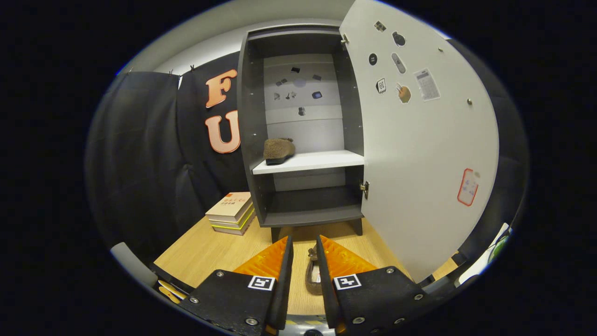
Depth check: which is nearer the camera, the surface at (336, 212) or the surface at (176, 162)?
surface at (336, 212)
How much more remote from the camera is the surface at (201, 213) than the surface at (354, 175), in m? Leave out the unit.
0.350
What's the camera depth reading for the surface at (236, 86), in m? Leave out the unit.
0.723
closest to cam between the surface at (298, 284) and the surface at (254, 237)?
surface at (298, 284)
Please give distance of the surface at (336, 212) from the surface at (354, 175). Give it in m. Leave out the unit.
0.172
